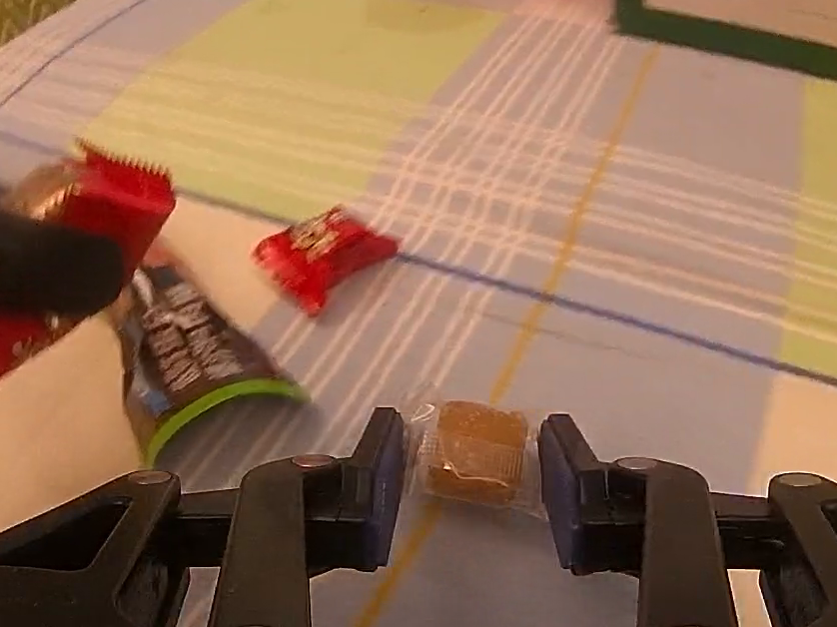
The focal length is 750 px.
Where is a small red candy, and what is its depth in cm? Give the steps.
Pixel: (325, 254)
Edges: (278, 286), (361, 222)
Size in pixels = sqrt((361 - 278)^2 + (286 - 222)^2) = 105 px
Actual size ≈ 3.2 cm
Distance = focal length * actual size / size in pixels = 750 * 3.2 / 105 = 22.9 cm
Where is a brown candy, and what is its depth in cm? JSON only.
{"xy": [473, 448], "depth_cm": 13.9}
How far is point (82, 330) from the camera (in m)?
0.220
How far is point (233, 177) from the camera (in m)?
0.274
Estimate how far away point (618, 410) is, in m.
0.192
